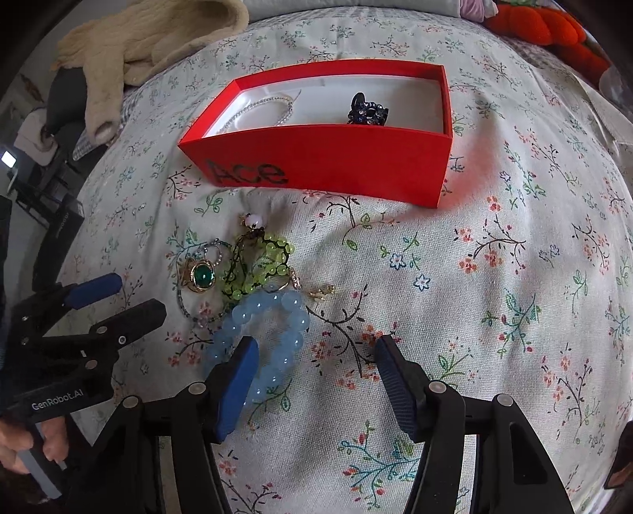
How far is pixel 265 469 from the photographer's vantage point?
0.100 meters

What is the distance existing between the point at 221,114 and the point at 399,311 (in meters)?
0.203

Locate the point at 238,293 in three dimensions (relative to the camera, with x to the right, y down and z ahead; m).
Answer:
(-0.046, 0.009, 0.137)

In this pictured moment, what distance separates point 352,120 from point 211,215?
12.9 centimetres

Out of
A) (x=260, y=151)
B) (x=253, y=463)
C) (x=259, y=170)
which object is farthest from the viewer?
(x=259, y=170)

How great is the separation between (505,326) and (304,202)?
0.140m

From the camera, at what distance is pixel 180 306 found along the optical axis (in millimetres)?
159

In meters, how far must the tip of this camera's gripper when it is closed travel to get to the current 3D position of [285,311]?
0.026

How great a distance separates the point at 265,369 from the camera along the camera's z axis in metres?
0.121

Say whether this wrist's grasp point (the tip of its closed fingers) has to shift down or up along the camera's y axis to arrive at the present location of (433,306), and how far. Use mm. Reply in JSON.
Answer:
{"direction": "up", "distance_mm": 21}

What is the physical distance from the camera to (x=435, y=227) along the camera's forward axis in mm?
123

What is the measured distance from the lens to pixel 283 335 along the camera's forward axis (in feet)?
0.415

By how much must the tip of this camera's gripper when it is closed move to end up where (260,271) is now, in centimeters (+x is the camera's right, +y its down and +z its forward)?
(-3.3, -4.1, 0.8)

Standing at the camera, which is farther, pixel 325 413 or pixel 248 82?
pixel 248 82

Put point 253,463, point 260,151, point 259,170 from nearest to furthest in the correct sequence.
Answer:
point 253,463, point 260,151, point 259,170

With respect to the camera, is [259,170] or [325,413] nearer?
[325,413]

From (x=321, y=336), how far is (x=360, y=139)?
102 mm

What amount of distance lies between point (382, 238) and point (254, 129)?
9.4cm

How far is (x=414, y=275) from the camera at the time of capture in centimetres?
12.6

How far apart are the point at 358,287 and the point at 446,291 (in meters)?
0.049

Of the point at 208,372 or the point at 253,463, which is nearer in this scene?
the point at 253,463

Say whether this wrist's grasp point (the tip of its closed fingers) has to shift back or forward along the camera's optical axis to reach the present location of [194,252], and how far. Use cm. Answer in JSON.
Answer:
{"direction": "forward", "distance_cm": 4.2}

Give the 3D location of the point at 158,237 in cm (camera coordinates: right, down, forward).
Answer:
(-14.3, -3.7, 18.5)

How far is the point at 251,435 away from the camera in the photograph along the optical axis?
10.8cm

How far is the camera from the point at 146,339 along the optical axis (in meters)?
0.153

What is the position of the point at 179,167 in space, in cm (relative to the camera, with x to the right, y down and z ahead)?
(-13.8, -11.1, 19.8)

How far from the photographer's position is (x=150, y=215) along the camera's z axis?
199 millimetres
